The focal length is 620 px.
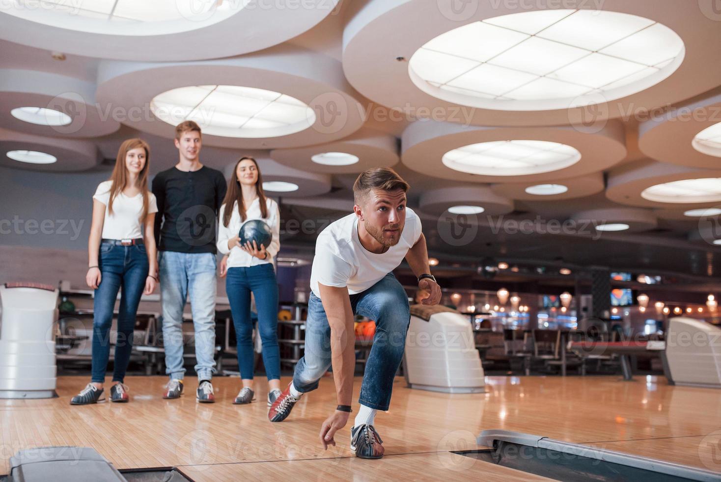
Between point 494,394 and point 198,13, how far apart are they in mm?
3774

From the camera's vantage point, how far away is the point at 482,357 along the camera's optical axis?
12.0 metres

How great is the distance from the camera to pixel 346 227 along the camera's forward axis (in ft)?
6.37

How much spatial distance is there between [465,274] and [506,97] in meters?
14.5

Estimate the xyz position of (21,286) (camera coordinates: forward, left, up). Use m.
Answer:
(3.39, 1.87, -0.25)

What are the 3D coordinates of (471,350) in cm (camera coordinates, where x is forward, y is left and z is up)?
(489, -88, -87)

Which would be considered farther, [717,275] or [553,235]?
[717,275]

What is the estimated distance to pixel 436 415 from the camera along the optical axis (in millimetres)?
3221

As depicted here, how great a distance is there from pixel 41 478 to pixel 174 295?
2200mm

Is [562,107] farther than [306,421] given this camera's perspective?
Yes

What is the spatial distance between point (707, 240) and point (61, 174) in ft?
42.2

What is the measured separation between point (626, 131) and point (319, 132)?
13.0 ft

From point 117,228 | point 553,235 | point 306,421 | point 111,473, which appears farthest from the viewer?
point 553,235

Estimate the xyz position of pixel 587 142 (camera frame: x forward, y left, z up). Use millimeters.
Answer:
(7254, -2670, 1160)

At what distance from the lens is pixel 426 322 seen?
495 cm

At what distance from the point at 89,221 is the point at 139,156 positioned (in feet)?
23.4

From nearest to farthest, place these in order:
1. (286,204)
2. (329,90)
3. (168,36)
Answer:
(168,36), (329,90), (286,204)

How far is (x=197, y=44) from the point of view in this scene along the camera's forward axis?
5125 mm

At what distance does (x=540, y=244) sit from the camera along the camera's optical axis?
1531 centimetres

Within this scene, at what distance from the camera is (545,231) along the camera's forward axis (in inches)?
528

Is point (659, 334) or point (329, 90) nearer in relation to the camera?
point (329, 90)

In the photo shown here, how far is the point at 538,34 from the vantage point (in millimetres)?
4938

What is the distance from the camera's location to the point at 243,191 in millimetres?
3473
